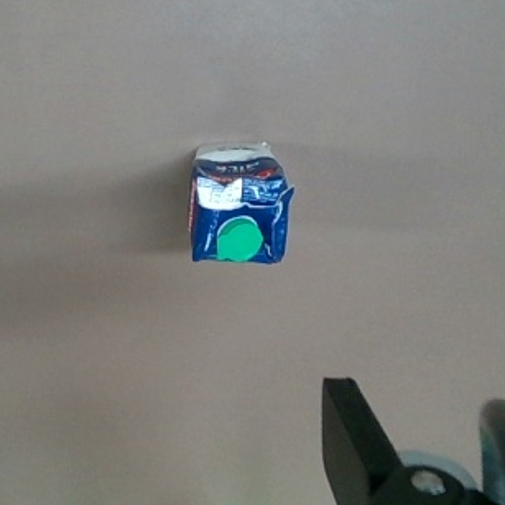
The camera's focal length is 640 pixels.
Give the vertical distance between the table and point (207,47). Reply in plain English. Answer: It's 0.0 centimeters up.
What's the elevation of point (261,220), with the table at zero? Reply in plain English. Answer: Its height is 19.9 centimeters.
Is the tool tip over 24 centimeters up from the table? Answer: yes
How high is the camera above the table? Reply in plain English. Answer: It's 65.1 centimeters up.
